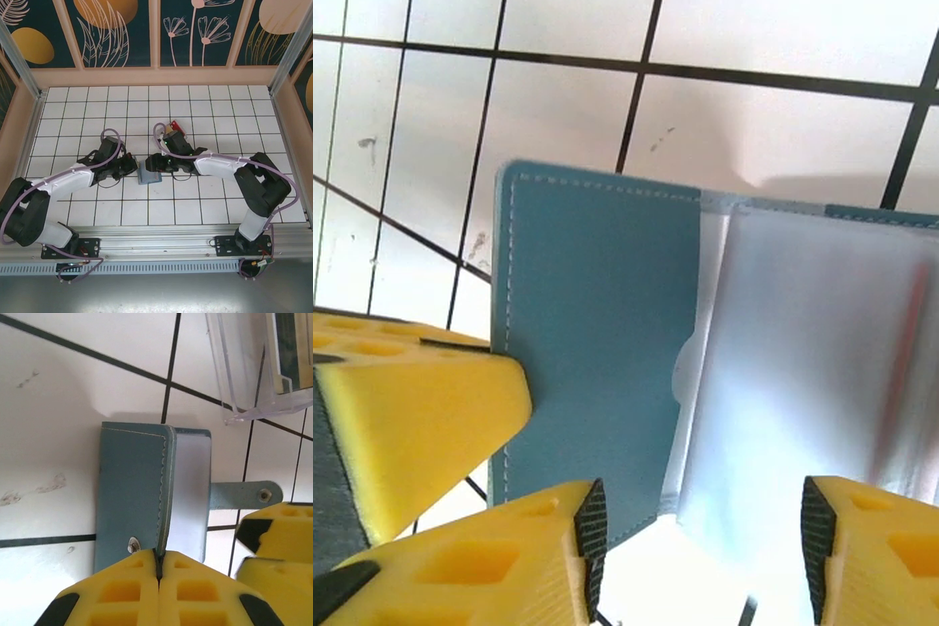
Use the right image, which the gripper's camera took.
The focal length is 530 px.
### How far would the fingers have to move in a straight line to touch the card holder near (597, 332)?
~5.5 centimetres.

